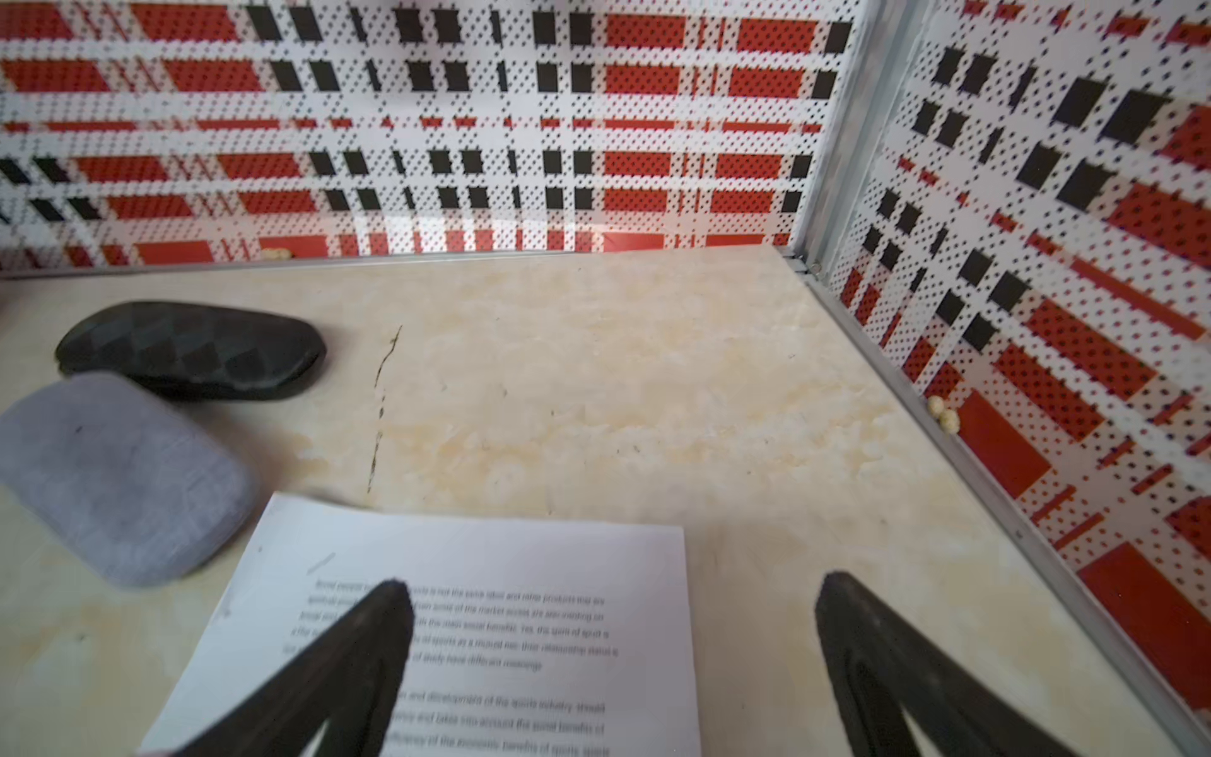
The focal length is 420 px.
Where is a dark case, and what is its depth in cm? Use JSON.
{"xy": [187, 351], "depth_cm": 26.8}
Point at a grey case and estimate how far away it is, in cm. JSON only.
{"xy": [115, 469], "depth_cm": 20.6}
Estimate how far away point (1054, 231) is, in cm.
26.2
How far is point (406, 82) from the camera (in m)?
0.380
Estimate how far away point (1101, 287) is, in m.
0.241
